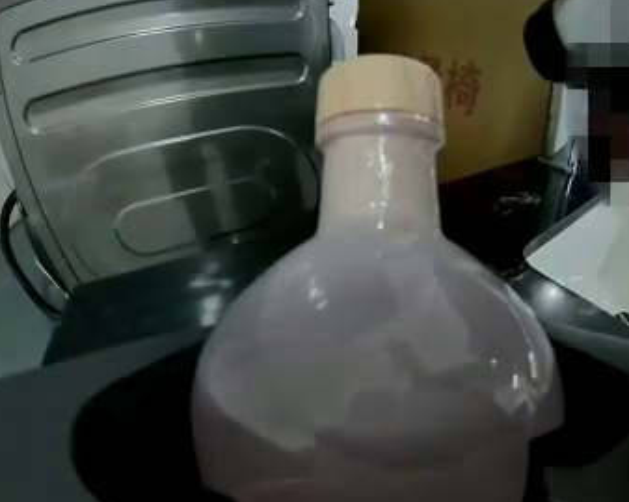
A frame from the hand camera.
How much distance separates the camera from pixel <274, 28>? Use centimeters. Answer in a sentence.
The z-distance from the camera to pixel <274, 28> is 32.0 centimeters.

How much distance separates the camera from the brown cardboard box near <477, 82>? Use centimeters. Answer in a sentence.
The z-distance from the camera to the brown cardboard box near <477, 82> is 33.9 centimeters.

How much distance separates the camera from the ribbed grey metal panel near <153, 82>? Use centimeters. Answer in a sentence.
The z-distance from the camera to the ribbed grey metal panel near <153, 82> is 31.4 centimeters.

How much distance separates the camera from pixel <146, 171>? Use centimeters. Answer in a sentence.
The z-distance from the camera to pixel <146, 171> is 37.3 centimeters.

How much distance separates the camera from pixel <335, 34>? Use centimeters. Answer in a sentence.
The z-distance from the camera to pixel <335, 34> is 38.3 centimeters.

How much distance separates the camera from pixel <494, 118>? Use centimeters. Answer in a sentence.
The z-distance from the camera to pixel <494, 118> is 34.0 centimeters.

